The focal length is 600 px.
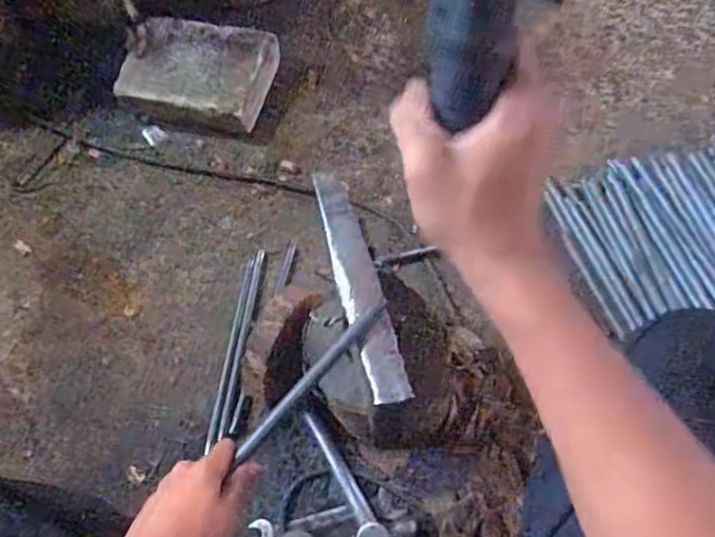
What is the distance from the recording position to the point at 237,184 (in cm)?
115.8

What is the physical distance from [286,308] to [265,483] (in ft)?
0.93

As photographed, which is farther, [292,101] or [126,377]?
[292,101]

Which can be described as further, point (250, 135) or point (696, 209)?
point (250, 135)

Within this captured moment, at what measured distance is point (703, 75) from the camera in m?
1.23

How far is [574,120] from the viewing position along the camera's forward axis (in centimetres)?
114.2

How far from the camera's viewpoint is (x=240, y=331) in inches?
40.03

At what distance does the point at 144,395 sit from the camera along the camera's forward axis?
3.279 feet

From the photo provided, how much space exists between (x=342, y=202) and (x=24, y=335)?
2.337 ft

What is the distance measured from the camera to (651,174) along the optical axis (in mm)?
1059

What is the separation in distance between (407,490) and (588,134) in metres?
0.73

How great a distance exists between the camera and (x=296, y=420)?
0.94 meters

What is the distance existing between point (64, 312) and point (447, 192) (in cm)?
98.7

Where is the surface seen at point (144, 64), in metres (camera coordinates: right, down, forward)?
(-0.426, -0.409, 1.201)

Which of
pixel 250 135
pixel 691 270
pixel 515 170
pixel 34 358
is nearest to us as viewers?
pixel 515 170

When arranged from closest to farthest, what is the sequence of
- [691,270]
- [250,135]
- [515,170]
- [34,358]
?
[515,170] < [691,270] < [34,358] < [250,135]

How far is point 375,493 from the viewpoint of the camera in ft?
2.96

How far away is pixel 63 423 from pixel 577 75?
1162 millimetres

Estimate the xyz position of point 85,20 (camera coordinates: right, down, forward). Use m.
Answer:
(-0.552, -0.504, 1.219)

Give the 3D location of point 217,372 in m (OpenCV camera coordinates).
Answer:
(-0.232, 0.173, 0.996)

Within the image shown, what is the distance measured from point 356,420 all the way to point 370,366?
34.8 centimetres

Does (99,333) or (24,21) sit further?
(24,21)

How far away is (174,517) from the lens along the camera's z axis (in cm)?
48.3
